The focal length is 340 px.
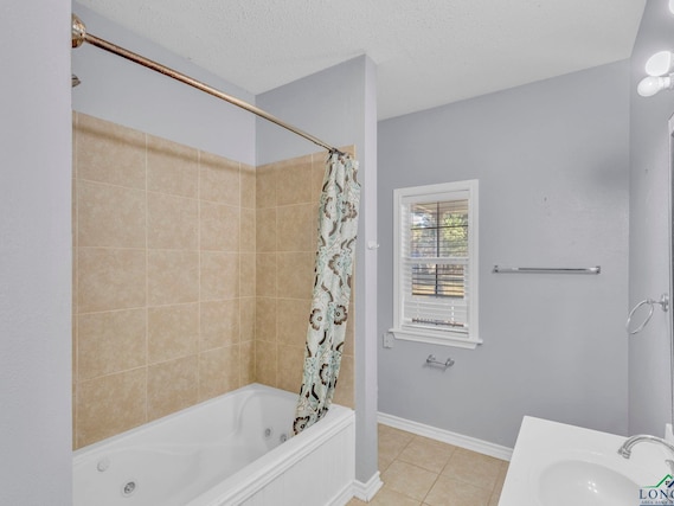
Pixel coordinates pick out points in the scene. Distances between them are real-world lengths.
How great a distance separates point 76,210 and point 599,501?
2.33 meters

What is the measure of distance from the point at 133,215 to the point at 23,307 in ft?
4.71

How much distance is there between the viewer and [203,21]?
1.80 m

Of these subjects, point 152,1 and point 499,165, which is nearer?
point 152,1

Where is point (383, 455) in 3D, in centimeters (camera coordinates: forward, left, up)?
(245, -33, -144)

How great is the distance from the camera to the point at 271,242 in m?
2.45

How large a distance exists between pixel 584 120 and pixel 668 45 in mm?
928

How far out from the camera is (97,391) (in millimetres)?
1723

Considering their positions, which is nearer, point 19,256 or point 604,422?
point 19,256

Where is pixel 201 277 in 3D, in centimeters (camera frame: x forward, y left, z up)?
(220, 86, -16)

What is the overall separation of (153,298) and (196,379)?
0.60 m

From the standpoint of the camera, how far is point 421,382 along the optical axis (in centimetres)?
272

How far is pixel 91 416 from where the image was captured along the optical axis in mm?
1702

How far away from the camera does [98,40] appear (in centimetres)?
104

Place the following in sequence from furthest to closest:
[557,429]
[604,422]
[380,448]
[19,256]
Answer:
1. [380,448]
2. [604,422]
3. [557,429]
4. [19,256]

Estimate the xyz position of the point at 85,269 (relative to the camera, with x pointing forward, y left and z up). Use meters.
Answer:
(1.68, 1.21, -0.08)

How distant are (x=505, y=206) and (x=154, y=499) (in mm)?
2708

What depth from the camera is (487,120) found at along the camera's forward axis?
2.46 metres

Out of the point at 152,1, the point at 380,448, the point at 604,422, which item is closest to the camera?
the point at 152,1

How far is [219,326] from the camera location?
2.30 m

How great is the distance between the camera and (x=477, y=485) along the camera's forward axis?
6.99 feet

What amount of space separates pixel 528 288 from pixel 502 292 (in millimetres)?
164

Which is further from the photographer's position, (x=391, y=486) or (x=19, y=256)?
(x=391, y=486)
